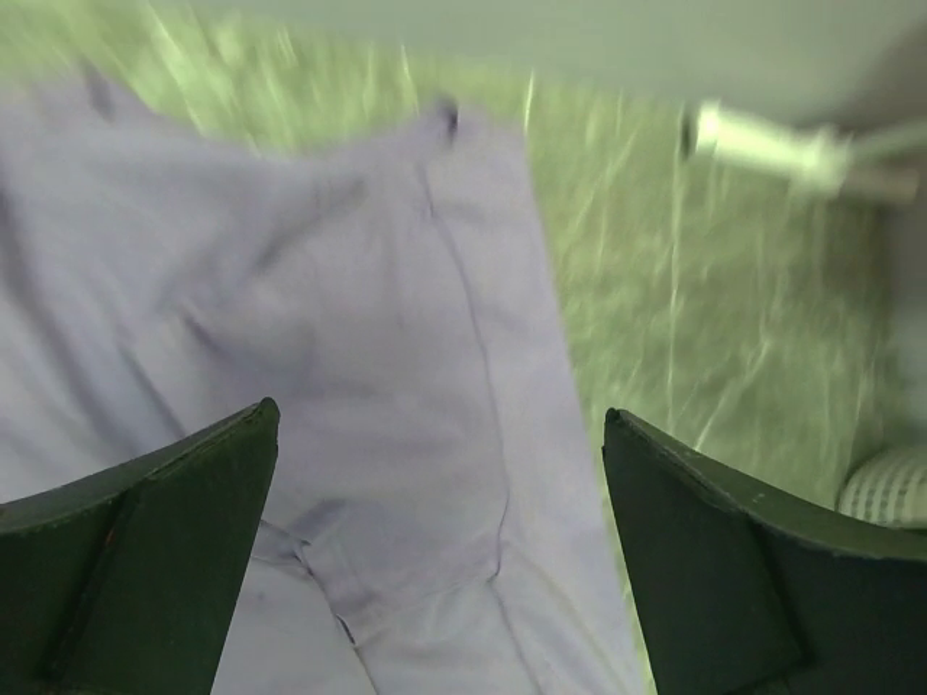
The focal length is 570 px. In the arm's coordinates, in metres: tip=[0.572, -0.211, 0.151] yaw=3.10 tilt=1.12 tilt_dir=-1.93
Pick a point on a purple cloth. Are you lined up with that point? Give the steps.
Purple cloth: pixel (362, 362)
Where the gripper would land if it went straight down: (289, 422)
Offset right in the picture ~ 0.034 m
Offset up in the picture ~ 0.030 m
Picture right, in the arm's axes = (cos(yaw), sin(yaw)) = (cos(3.10), sin(3.10)) = (-0.999, 0.042)
Picture up, in the arm's axes = (-sin(yaw), cos(yaw)) = (-0.042, -0.999)
Move = offset right * picture right + offset up * picture up = 0.034 * (-0.999, 0.042) + 0.030 * (-0.042, -0.999) = (-0.035, -0.029) m
New position = tip + move = (0.572, -0.211) + (-0.035, -0.029) = (0.537, -0.240) m
Distance to move = sqrt((-0.035)**2 + (-0.029)**2) = 0.045 m
Lined up (within 0.02 m)? 0.045 >= 0.02, so no
